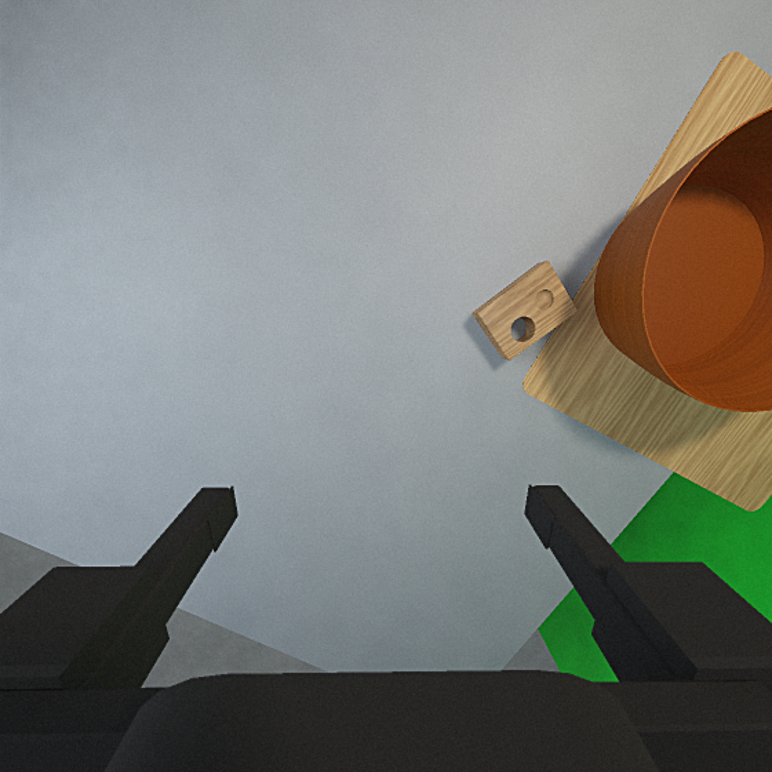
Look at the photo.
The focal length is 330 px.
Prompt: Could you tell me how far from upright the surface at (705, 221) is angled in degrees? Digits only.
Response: 90

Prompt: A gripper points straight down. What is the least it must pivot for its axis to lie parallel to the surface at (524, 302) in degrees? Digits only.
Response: 90

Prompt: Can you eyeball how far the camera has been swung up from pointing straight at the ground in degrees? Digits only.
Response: 13

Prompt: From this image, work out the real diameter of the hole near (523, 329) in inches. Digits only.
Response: 1.0

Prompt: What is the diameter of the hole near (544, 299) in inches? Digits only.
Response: 0.7

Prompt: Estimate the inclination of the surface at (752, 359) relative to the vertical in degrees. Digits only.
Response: 17

